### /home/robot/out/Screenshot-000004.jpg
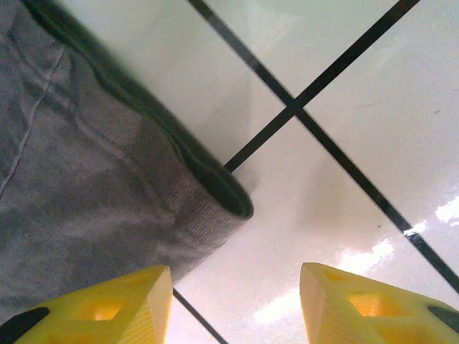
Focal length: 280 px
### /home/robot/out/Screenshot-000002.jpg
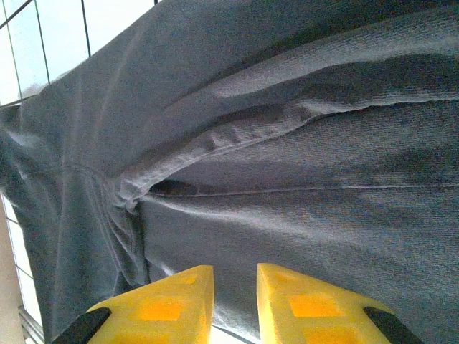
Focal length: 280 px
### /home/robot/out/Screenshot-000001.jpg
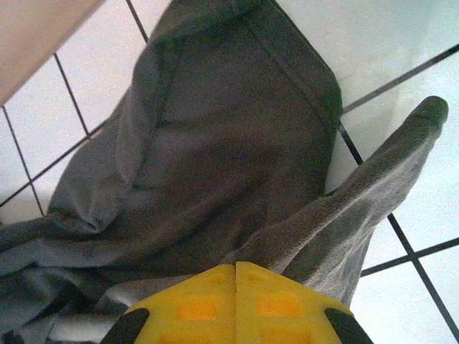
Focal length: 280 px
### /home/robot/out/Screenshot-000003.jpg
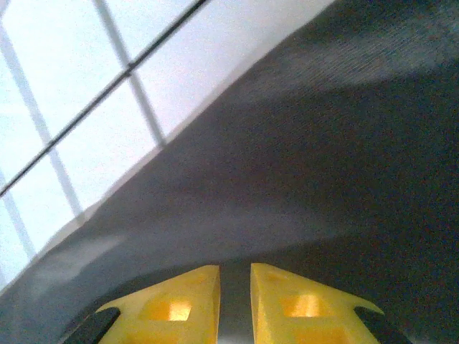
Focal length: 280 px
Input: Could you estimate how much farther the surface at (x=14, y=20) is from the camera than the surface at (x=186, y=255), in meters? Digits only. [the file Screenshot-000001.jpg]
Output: 0.035
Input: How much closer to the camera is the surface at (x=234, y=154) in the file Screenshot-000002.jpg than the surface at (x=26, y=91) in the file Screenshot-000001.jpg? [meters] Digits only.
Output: 0.138
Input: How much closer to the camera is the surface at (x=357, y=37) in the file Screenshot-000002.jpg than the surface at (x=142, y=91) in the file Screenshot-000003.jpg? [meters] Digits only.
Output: 0.040
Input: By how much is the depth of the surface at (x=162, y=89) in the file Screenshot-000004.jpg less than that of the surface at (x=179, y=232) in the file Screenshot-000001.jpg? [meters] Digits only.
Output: 0.112
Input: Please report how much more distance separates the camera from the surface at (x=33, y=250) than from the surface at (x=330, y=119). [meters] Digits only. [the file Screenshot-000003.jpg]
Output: 0.151
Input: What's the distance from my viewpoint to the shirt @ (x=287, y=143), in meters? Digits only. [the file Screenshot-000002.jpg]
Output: 0.144
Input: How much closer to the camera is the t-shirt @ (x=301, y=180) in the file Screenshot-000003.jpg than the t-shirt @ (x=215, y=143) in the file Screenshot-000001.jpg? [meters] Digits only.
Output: 0.105
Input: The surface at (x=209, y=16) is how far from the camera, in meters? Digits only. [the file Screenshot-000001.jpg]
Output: 0.201
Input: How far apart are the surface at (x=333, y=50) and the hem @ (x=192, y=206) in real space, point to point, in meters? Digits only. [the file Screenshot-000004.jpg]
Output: 0.074
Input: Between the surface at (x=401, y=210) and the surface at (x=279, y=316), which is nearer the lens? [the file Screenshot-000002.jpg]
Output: surface at (x=279, y=316)
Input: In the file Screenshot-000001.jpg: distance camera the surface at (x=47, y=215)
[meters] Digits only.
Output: 0.272
